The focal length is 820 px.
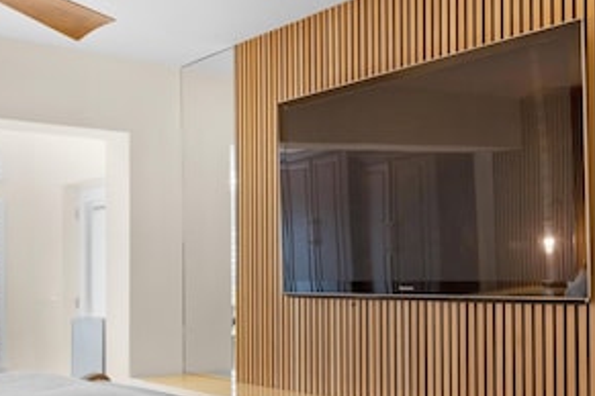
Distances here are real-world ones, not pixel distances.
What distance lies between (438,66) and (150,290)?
2.28 m

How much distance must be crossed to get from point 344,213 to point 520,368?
41.9 inches

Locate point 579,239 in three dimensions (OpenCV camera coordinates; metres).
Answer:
(0.95, 0.15, 2.92)

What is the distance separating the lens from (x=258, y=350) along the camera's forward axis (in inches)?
176

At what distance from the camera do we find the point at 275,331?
4.37 m

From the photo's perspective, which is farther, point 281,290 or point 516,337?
point 281,290

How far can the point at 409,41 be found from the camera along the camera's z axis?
3730 mm

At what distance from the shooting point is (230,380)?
4578mm

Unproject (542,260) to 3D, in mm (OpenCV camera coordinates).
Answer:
(862, 228, 3019)

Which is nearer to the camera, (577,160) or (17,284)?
(577,160)

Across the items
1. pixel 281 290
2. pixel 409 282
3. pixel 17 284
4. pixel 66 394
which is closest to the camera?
pixel 66 394

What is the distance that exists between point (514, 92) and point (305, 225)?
1269 mm

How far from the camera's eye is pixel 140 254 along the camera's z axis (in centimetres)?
482

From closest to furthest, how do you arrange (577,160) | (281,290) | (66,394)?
(66,394), (577,160), (281,290)

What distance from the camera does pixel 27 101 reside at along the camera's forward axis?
4443 millimetres

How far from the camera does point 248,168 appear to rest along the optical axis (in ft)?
15.1

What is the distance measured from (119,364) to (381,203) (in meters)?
2.07

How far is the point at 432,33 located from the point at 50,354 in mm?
4617

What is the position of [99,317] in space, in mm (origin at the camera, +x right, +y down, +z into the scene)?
(-1598, 962, 6399)

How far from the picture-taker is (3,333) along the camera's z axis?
21.9 feet

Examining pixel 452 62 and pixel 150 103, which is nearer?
pixel 452 62

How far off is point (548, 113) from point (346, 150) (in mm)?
1030

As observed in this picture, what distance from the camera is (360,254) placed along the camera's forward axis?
374 centimetres
